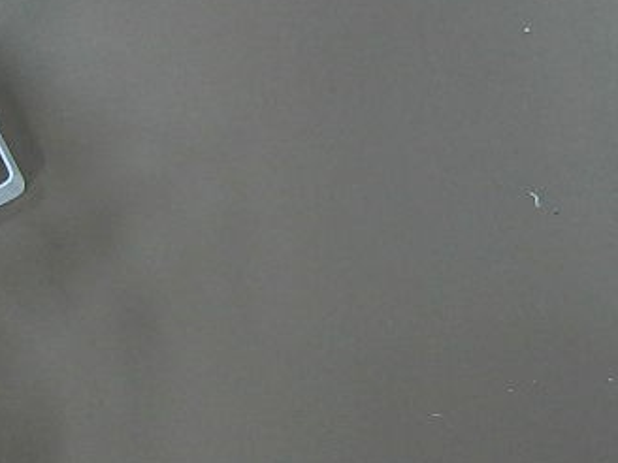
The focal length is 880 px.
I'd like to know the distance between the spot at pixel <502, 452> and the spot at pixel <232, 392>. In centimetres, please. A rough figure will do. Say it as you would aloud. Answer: Eleven centimetres
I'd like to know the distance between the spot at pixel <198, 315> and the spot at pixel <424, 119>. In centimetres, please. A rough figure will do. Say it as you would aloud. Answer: Thirteen centimetres
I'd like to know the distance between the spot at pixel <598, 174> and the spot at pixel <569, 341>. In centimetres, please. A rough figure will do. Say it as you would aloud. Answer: Eight centimetres
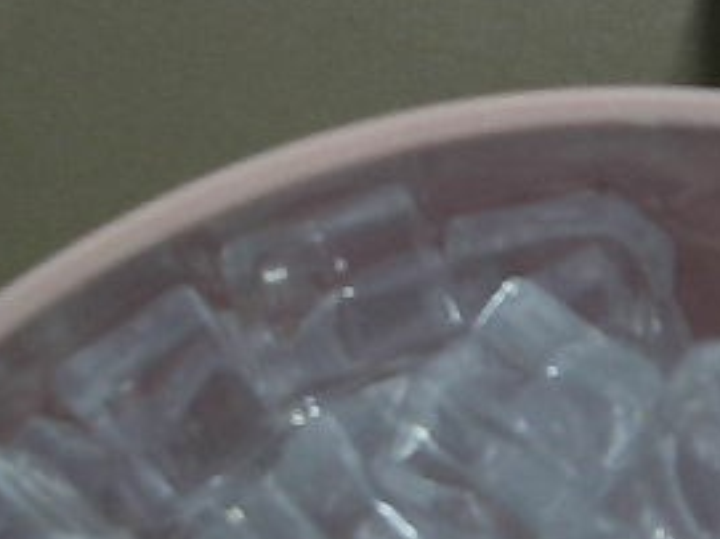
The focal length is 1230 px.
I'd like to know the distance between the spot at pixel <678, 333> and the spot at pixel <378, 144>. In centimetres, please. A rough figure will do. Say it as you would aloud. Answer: Five centimetres
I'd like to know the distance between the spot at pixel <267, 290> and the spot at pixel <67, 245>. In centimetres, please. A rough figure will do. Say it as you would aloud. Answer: Five centimetres
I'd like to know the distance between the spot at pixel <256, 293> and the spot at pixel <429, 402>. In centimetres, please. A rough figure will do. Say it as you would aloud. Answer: Three centimetres
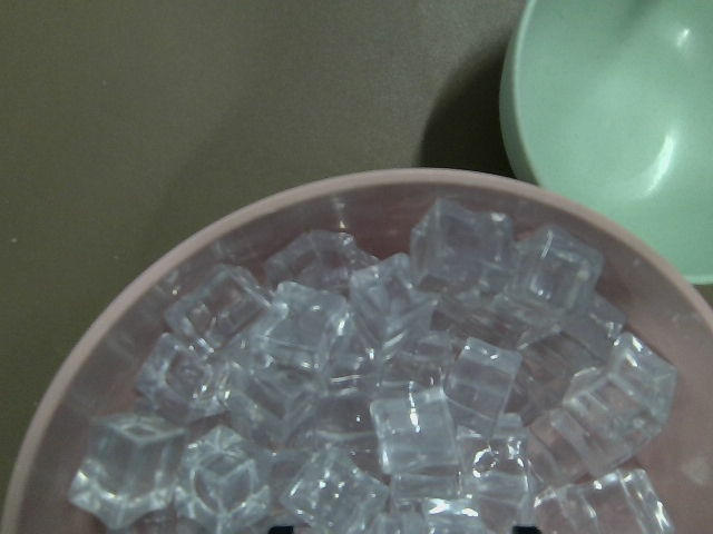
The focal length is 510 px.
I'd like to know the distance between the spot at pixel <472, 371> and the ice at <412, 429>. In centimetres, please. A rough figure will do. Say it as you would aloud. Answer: Three centimetres
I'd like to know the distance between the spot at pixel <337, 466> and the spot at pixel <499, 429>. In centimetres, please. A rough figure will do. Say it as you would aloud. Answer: Six centimetres
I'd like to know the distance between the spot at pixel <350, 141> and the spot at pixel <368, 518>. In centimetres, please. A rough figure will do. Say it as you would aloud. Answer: Fourteen centimetres
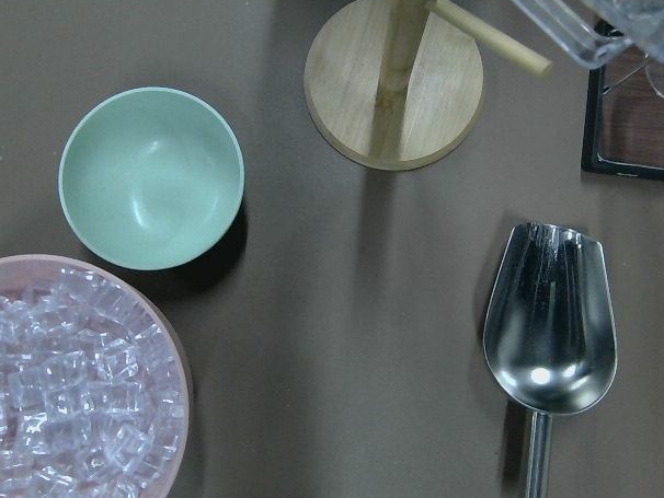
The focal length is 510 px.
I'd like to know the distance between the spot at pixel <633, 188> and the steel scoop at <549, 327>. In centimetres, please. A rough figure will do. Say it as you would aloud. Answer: Fourteen centimetres
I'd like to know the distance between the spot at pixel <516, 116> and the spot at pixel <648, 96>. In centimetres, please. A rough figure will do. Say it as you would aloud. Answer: Eleven centimetres
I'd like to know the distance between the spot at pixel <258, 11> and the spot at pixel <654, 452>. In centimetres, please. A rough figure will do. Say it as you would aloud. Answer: Forty-nine centimetres
